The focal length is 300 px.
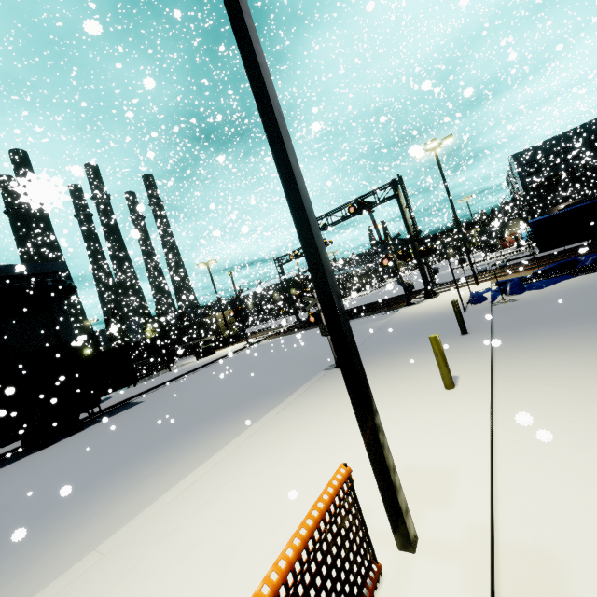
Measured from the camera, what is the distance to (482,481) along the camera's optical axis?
3.58 meters

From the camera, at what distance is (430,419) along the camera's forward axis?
534cm

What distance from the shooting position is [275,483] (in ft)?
16.0

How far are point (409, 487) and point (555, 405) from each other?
9.92 feet

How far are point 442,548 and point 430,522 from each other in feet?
1.03

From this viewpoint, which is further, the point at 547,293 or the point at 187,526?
the point at 547,293

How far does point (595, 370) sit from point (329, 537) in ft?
18.7

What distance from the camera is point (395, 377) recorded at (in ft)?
26.1

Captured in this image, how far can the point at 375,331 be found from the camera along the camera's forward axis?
595 inches

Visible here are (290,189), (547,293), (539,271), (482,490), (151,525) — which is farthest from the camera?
(539,271)

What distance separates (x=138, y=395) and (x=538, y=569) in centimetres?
2213

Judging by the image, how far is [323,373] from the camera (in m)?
10.4

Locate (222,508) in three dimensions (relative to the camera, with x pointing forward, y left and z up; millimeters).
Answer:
(4668, 1189, -3289)

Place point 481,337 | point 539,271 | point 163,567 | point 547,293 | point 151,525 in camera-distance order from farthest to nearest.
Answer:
point 539,271, point 547,293, point 481,337, point 151,525, point 163,567

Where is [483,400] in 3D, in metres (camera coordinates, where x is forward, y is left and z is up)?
(5.39, -3.34, -1.84)

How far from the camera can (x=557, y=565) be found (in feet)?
8.55

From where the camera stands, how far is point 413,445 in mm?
4715

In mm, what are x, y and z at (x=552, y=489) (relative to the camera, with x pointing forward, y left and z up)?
(3355, -2857, -2144)

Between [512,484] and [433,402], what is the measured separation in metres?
2.34

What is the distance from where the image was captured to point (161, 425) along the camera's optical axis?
11.5 meters

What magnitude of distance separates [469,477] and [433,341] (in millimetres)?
2949

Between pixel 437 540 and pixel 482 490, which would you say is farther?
pixel 482 490

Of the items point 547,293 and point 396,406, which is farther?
point 547,293
